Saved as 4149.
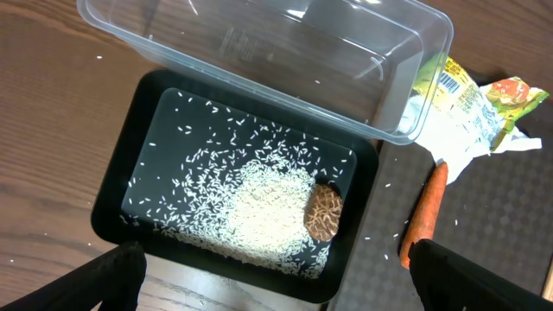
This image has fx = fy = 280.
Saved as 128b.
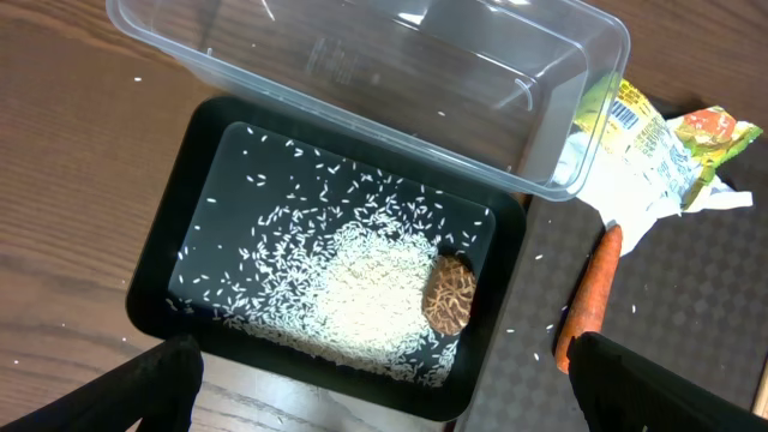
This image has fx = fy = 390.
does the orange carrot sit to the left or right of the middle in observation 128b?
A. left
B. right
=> B
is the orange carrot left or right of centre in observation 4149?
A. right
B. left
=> A
